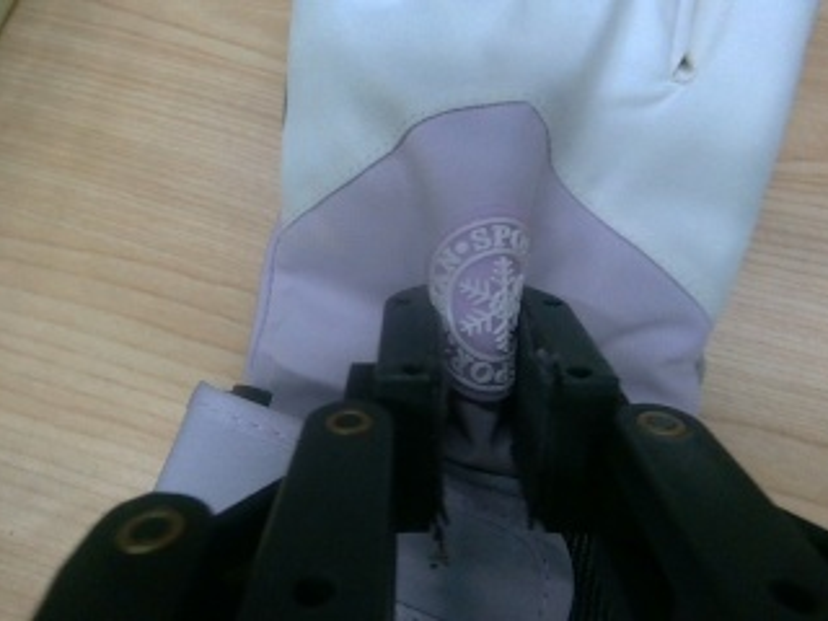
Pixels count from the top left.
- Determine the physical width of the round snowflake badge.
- 1.4 cm
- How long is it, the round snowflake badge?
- 2.7 cm
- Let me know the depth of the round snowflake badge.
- 8.7 cm
